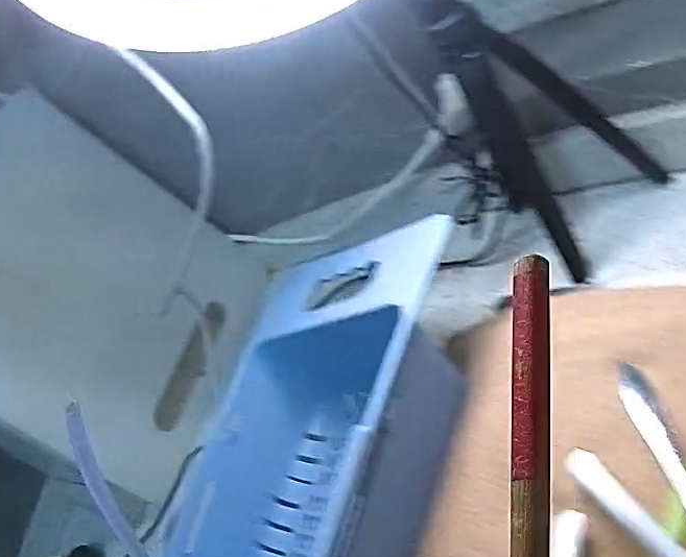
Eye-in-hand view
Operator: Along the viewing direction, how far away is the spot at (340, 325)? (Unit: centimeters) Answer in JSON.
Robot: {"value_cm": 40}
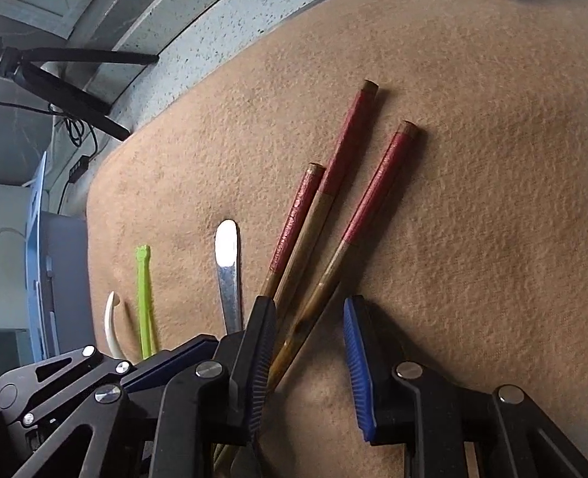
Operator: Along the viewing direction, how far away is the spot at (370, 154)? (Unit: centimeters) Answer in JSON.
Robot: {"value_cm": 12}
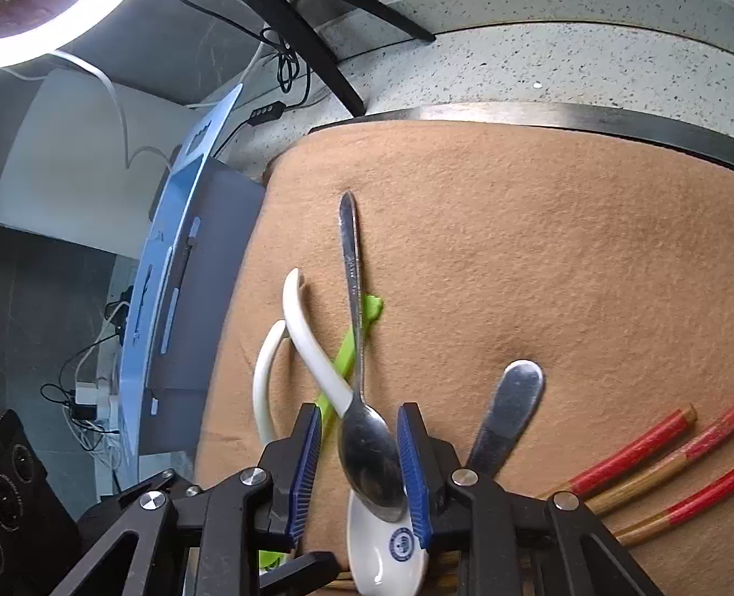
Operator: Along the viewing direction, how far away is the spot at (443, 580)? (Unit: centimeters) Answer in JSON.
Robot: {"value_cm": 10}
